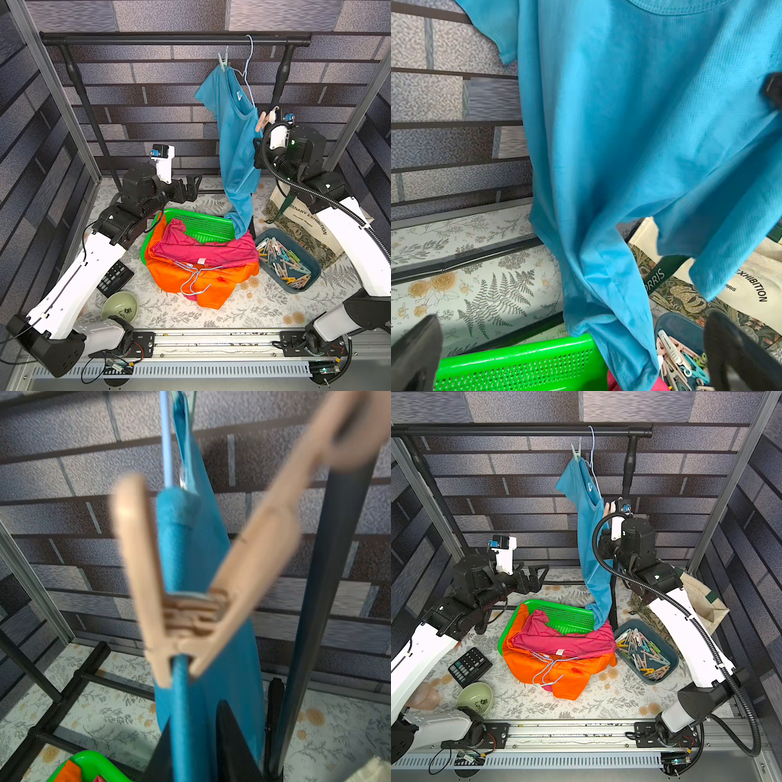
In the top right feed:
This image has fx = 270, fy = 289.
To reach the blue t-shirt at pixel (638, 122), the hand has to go right.
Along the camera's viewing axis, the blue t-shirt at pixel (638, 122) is 0.30 m out.
